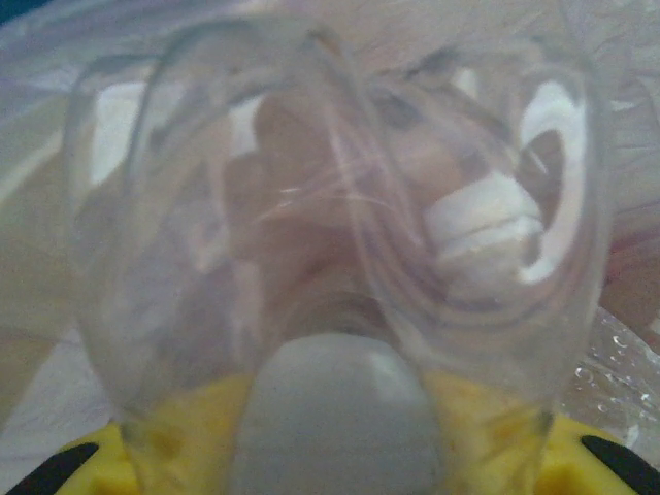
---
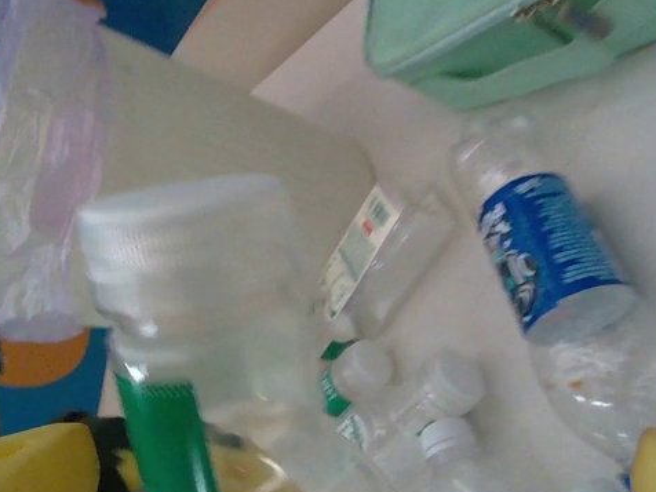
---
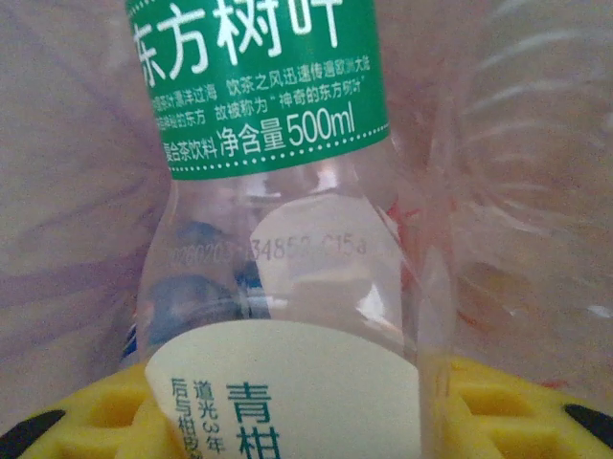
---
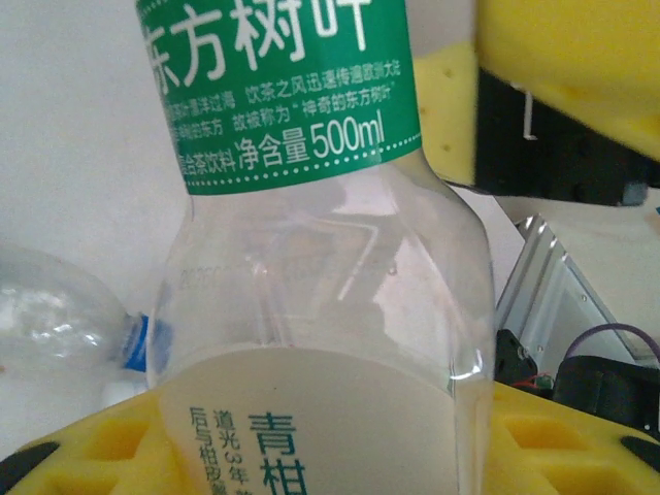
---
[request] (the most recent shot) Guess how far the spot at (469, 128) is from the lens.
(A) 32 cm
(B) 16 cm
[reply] (B) 16 cm
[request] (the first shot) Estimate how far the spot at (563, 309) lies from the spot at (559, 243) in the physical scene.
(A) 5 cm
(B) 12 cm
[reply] (A) 5 cm
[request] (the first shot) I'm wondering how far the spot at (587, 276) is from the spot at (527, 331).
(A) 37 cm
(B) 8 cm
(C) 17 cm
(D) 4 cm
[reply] (B) 8 cm
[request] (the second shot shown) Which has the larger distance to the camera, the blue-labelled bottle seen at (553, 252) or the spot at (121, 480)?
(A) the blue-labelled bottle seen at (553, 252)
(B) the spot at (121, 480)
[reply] (A) the blue-labelled bottle seen at (553, 252)
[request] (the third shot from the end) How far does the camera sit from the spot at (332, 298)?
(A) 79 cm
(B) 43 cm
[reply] (B) 43 cm
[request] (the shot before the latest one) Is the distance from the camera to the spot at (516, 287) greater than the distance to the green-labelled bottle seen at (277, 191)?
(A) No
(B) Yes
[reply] (B) Yes
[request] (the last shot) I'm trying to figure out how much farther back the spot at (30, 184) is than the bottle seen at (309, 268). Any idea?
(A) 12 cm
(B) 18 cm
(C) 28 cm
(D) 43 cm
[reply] (B) 18 cm
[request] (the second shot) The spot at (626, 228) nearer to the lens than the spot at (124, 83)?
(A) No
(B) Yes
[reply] (B) Yes
